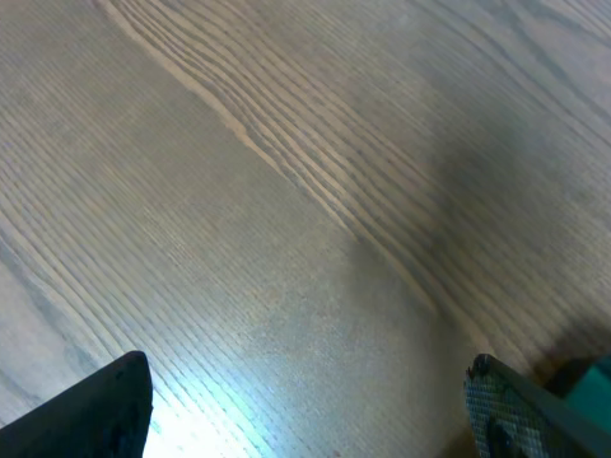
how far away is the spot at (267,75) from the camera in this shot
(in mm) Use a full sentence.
The spot at (267,75) is at a depth of 345 mm.
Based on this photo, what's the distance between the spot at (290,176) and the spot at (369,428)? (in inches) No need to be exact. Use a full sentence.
The spot at (290,176) and the spot at (369,428) are 8 in apart.
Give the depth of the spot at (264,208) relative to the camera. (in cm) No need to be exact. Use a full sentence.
The spot at (264,208) is at a depth of 32 cm.
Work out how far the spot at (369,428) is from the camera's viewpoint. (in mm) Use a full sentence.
From the viewpoint of this photo, the spot at (369,428) is 281 mm away.
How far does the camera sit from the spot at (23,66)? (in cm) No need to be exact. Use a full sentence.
The spot at (23,66) sits 35 cm from the camera.
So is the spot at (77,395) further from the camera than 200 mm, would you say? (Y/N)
N
